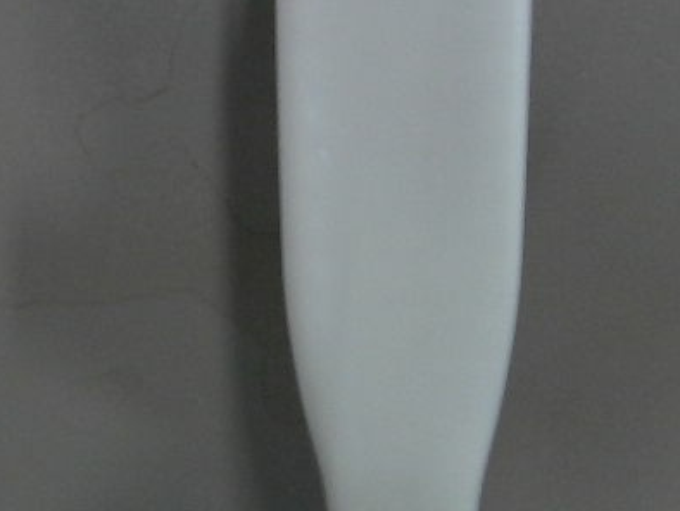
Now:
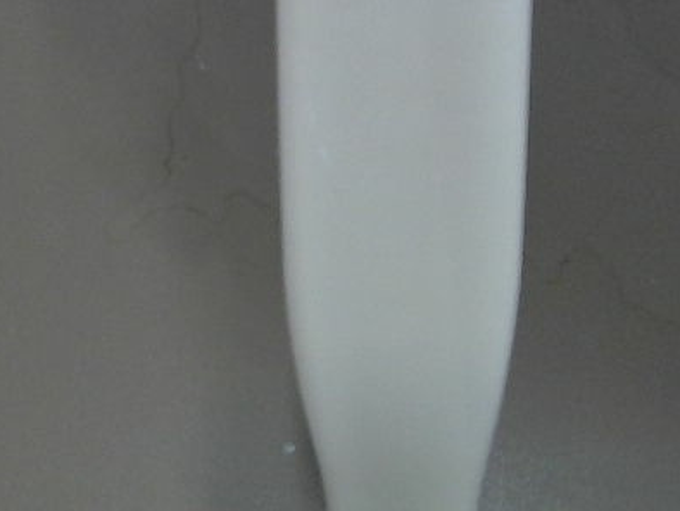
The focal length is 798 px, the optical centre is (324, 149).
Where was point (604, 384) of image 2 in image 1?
out of view
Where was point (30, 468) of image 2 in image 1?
out of view
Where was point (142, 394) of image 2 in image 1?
out of view
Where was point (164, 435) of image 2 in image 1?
out of view
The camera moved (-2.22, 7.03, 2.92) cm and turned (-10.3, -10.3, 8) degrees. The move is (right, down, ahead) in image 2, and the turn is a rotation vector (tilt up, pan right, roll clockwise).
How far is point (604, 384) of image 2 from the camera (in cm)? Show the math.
Match in image 1: out of view, so can't triangulate
Depth ≈ 19.2 cm
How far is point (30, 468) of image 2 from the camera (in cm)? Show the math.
Match in image 1: out of view, so can't triangulate
Depth ≈ 21.0 cm
